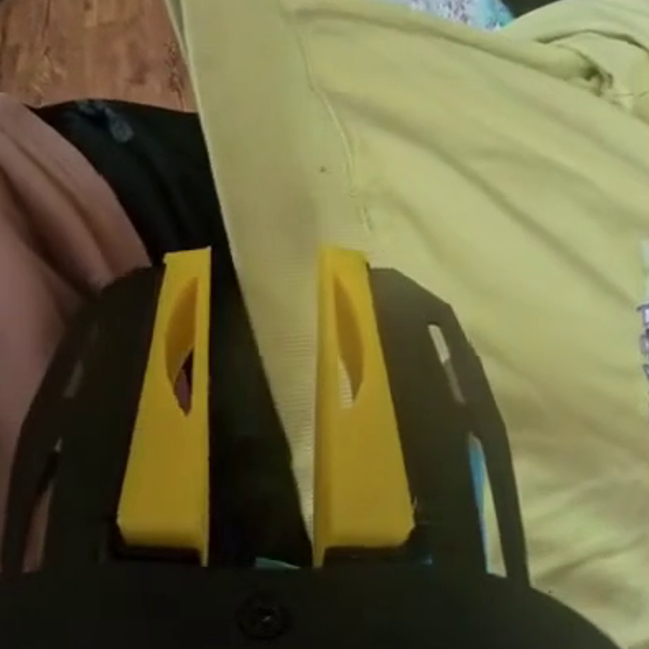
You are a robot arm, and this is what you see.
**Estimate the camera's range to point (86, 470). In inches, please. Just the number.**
2.6

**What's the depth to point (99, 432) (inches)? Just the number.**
2.8

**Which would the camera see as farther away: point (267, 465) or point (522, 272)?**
point (522, 272)

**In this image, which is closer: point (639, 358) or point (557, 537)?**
point (557, 537)

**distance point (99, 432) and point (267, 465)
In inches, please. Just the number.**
6.1

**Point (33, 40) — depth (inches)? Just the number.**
42.1

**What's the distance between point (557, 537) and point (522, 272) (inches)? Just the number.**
6.8

